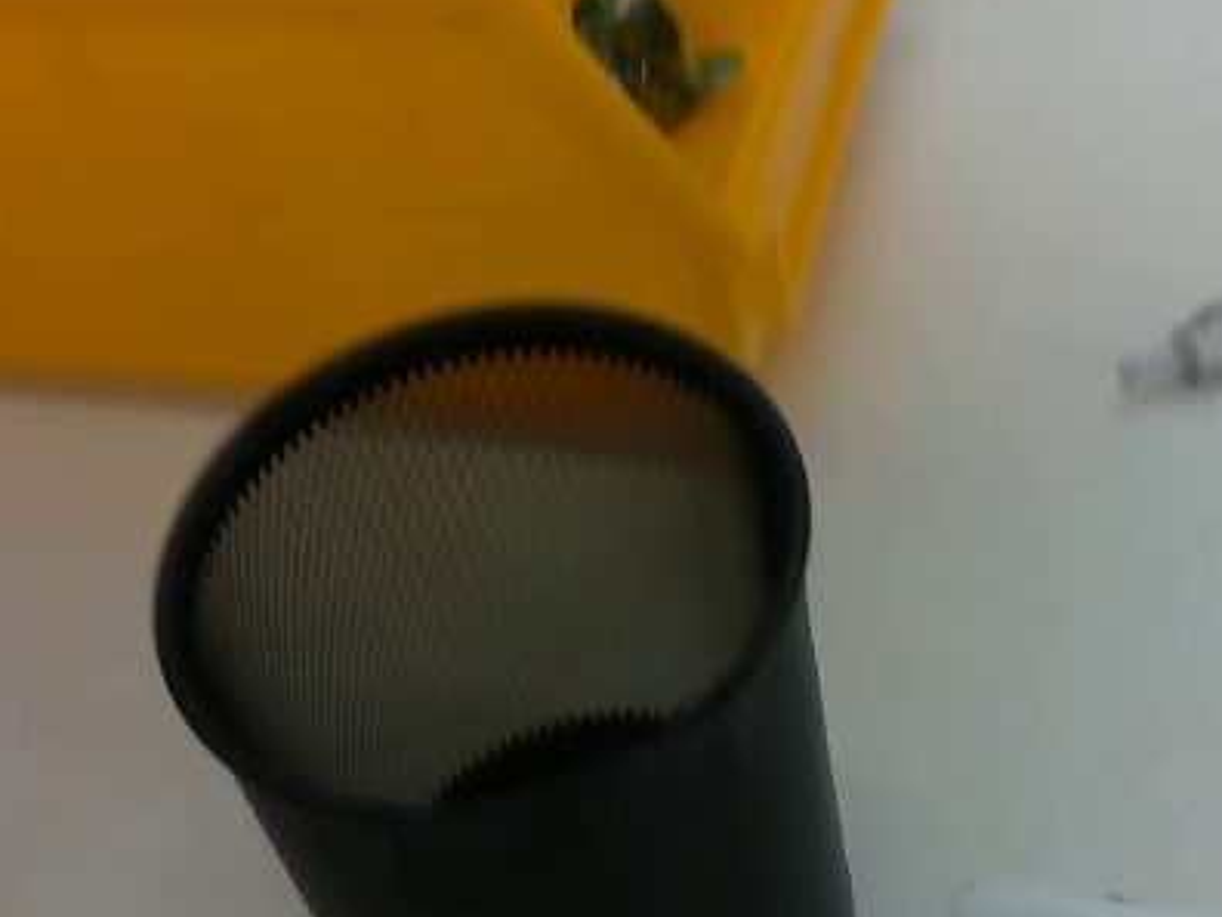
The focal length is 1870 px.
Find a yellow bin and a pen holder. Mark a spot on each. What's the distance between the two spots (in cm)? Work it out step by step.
Yellow bin: pixel (180, 72), depth ≈ 32.9 cm
Pen holder: pixel (489, 640), depth ≈ 29.5 cm
Difference in the image plane ≈ 11.2 cm
Depth difference = 32.9 − 29.5 = 3.4 cm
Total distance = √(difference in the image plane² + depth difference²) = √(11.2² + 3.4²) = 11.7 cm
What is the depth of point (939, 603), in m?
0.339
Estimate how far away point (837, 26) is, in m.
0.383
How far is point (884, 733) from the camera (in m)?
0.324
